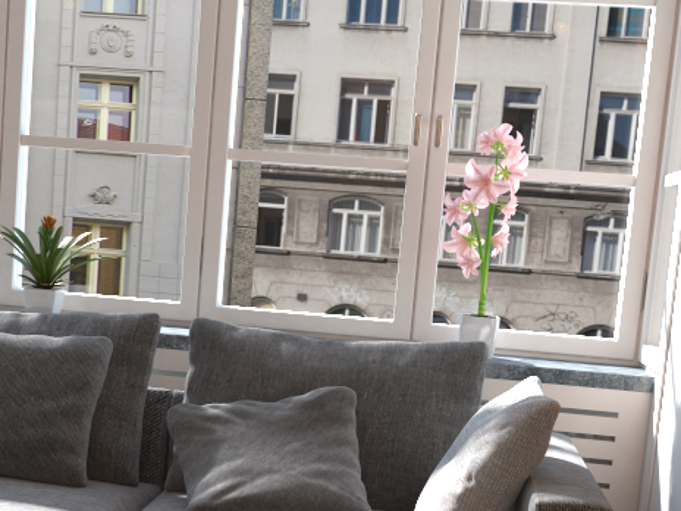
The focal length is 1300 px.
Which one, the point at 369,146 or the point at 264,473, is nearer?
the point at 264,473

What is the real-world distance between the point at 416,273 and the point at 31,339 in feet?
4.16

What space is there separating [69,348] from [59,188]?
5835 centimetres

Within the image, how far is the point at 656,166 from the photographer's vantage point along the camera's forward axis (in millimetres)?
4063

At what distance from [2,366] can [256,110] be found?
184 ft

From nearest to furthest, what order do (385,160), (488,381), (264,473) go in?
1. (264,473)
2. (488,381)
3. (385,160)

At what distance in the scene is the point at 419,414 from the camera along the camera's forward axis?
11.3 feet

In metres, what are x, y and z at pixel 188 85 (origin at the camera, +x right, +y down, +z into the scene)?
(-6.91, -7.62, 59.62)

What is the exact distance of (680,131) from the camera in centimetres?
1350

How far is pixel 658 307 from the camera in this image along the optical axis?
13.5 metres

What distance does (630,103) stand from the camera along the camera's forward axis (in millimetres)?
56012

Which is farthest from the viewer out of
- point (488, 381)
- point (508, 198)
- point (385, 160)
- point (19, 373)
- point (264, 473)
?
point (508, 198)

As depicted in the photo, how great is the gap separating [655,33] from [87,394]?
2.01 meters

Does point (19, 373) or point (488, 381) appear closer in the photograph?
point (19, 373)

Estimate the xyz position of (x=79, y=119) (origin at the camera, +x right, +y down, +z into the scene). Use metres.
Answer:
(-12.05, -6.26, 60.33)

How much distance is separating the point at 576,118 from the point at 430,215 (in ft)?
176

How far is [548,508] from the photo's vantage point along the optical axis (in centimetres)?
259

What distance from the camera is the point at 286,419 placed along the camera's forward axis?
3.33 metres

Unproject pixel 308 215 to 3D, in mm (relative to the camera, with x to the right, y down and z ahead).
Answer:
(-1460, -1794, 59517)

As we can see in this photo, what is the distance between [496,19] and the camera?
57.7m

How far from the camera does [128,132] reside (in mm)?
60018

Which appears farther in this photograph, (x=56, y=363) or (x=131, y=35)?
(x=131, y=35)

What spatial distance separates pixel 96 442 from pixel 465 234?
133cm
